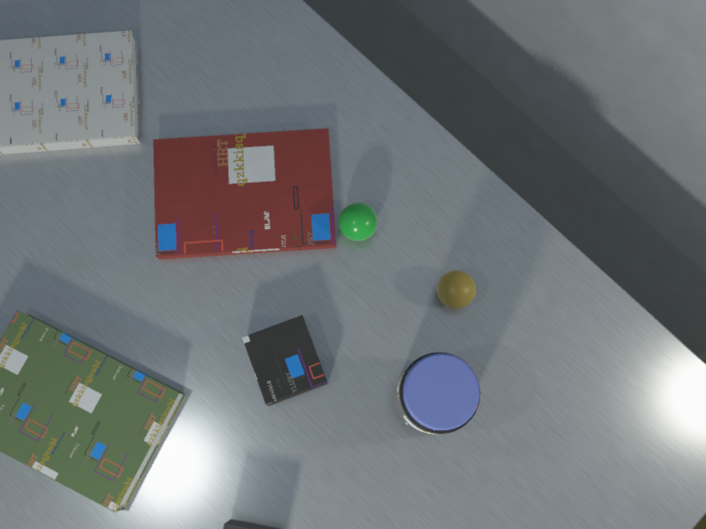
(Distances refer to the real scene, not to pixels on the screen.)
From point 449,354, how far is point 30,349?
0.452 metres

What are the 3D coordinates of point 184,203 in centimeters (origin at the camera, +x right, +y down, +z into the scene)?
(-19.3, -7.0, 96.5)

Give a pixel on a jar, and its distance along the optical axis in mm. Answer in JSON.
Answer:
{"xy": [438, 394], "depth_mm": 823}

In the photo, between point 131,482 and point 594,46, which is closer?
point 131,482

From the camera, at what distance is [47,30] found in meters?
1.026

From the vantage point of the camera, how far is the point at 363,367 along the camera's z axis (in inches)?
37.14

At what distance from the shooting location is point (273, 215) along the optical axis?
96.2 cm

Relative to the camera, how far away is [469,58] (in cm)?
126.2

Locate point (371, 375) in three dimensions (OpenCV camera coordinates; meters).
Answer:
(0.021, 0.124, 0.941)

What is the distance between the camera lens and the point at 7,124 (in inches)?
38.40

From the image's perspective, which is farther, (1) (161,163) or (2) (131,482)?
(1) (161,163)

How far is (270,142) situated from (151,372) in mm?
295

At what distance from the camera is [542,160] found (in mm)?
1340

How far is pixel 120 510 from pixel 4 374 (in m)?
0.192

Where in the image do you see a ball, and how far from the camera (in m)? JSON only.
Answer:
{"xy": [456, 289], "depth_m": 0.919}

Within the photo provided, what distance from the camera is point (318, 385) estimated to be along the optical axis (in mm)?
915

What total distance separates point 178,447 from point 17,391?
18.2cm

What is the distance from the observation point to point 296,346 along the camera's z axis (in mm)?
913

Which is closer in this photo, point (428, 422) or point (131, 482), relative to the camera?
point (428, 422)
